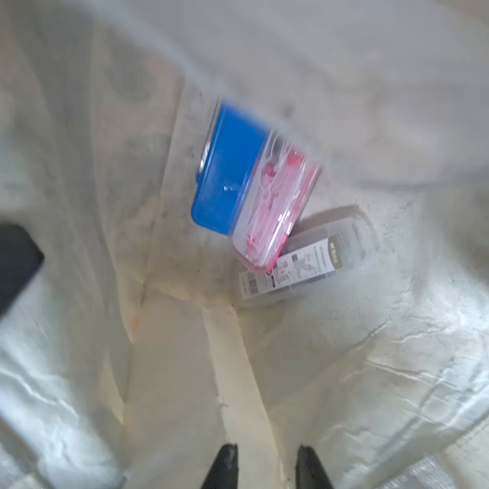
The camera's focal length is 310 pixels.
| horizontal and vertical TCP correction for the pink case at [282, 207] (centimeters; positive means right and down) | (0, -3) |
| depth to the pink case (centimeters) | 24 |
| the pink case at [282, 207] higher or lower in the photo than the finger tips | higher |
